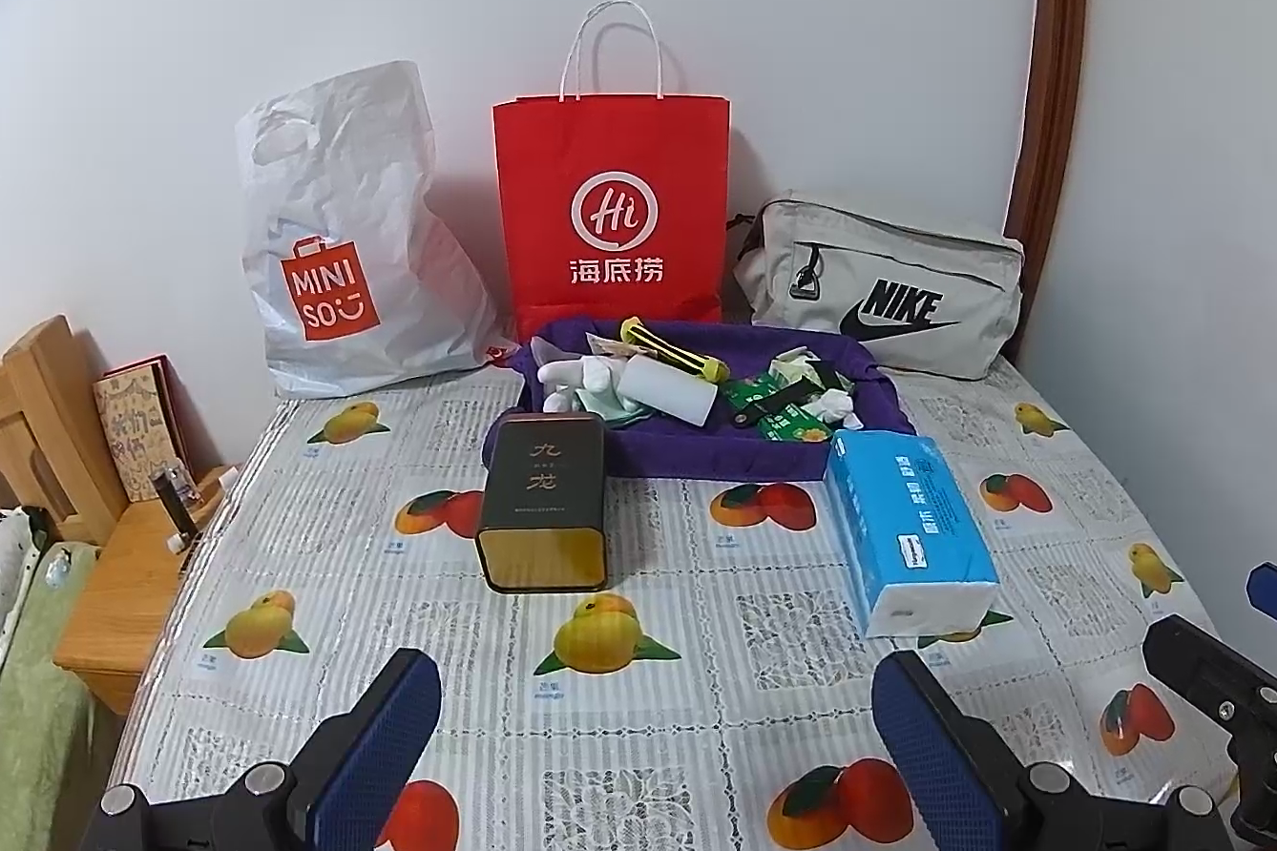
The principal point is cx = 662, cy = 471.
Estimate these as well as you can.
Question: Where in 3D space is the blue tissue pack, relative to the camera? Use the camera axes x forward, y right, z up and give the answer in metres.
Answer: 0.349, 0.166, -0.025

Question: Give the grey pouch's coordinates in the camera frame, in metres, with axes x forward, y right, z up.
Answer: 0.580, 0.253, 0.223

